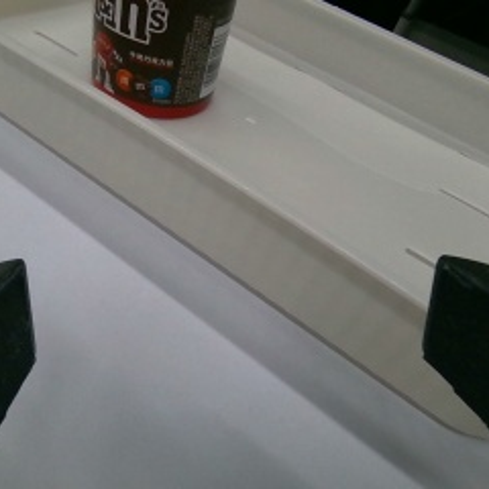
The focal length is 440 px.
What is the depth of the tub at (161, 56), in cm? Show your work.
Actual size ≈ 6.1 cm
Opposite edges: (92, 59), (221, 59)
Size in the image = 221 − 92 = 129 px
Depth = focal length × actual size / size in the image = 440 × 6.1 / 129 = 20.8 cm
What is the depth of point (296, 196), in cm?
20.3
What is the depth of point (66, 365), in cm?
12.9
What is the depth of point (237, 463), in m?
0.121
